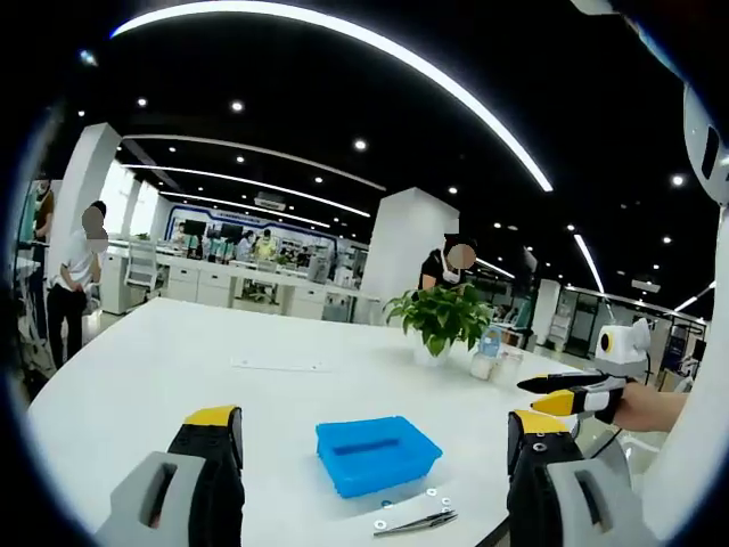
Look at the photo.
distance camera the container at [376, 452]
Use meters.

0.34

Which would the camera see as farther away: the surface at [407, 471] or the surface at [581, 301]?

surface at [581, 301]

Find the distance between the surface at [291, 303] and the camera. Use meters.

2.66

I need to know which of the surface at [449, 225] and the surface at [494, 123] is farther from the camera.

surface at [449, 225]

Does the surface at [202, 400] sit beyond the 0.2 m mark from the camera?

yes

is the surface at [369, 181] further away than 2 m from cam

yes

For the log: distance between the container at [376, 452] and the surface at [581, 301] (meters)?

6.22

